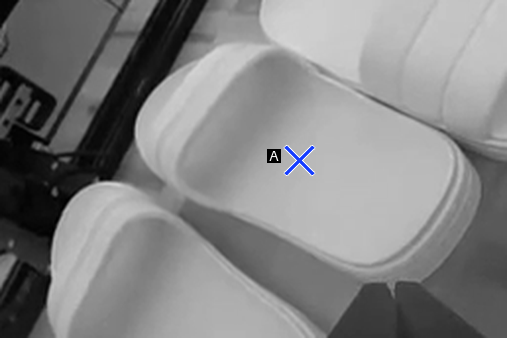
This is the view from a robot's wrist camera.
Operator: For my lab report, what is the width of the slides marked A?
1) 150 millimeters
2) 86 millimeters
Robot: 2)
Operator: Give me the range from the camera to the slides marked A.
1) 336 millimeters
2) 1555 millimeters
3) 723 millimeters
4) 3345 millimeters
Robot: 1)
